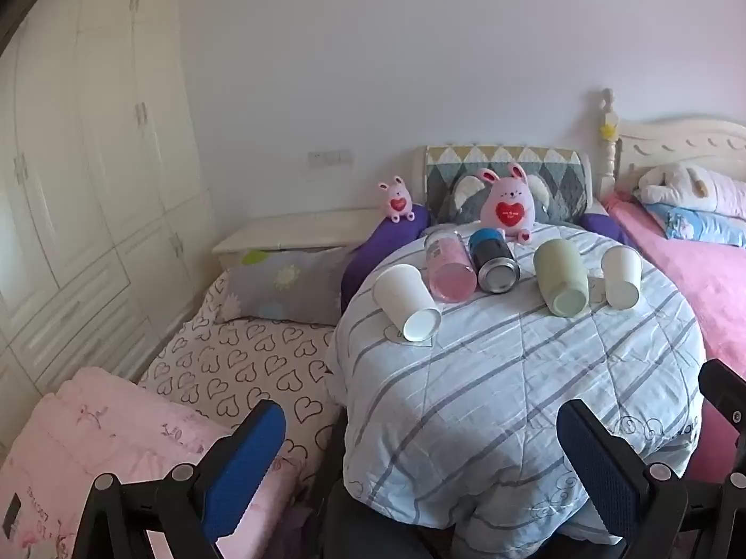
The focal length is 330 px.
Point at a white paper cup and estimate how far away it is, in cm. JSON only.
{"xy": [408, 301], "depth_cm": 39.2}
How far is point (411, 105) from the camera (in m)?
1.273
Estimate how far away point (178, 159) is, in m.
1.427
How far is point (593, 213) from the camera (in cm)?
111.0
